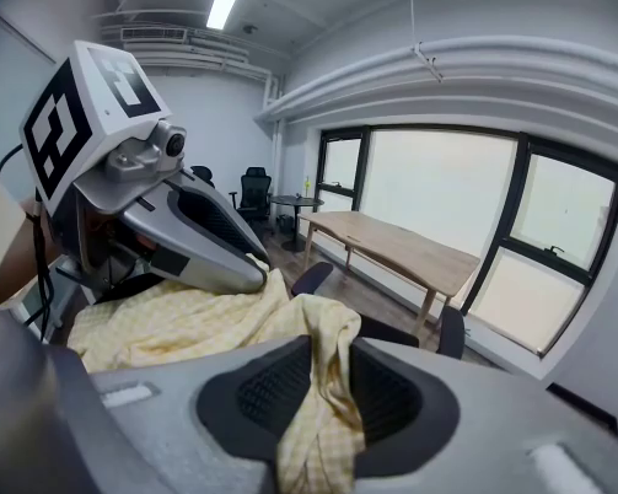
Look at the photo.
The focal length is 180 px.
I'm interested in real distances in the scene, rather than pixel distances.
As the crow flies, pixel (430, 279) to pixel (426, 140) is 1.7 m.
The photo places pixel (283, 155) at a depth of 3.5 m.
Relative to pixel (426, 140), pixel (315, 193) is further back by 1.6 m.
